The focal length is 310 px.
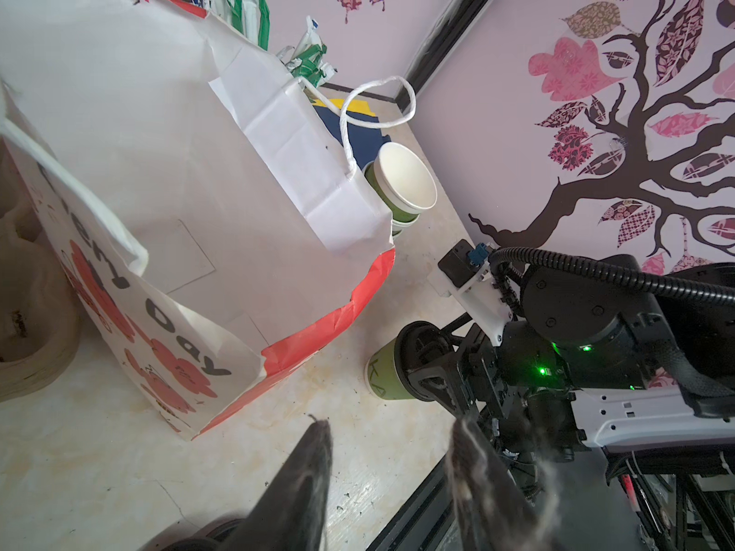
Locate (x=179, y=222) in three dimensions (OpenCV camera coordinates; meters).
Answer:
(-0.228, -0.061, 0.394)

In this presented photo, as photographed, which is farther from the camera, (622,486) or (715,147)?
(622,486)

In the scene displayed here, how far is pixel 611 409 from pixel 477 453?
44.8cm

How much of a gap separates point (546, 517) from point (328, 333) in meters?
0.609

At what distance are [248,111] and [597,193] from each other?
27.37 inches

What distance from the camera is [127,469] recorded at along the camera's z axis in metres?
0.290

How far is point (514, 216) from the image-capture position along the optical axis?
75.0 centimetres

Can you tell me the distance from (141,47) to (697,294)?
0.361 metres

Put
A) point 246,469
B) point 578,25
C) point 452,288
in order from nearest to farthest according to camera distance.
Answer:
point 452,288
point 246,469
point 578,25

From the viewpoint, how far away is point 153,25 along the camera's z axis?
0.193 meters

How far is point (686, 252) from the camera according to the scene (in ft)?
1.753

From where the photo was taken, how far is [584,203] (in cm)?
63.5

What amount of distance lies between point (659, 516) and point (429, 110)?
1113 mm

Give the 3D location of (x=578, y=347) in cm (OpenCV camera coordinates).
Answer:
(13.2, 4.2, 18.6)

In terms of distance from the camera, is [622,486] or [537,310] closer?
[537,310]

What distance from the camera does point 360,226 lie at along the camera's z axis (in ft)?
0.722

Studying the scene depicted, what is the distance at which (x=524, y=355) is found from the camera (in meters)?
0.266

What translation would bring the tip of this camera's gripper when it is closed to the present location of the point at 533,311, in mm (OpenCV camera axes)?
(108, -24, 108)

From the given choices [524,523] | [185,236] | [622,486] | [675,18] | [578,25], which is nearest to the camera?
[524,523]

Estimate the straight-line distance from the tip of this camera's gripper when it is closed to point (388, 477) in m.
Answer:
0.371

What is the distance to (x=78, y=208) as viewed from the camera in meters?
0.116

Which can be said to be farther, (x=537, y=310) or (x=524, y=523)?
(x=537, y=310)

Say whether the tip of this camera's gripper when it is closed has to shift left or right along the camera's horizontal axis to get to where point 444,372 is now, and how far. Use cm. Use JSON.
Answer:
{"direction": "right", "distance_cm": 6.5}

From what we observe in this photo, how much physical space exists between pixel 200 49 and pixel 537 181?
707 millimetres

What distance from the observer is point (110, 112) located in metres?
0.224

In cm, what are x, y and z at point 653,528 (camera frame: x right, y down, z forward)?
(63.4, 52.5, 65.8)

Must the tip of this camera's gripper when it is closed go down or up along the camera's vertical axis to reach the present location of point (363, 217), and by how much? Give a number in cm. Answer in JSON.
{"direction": "up", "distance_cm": 8.6}
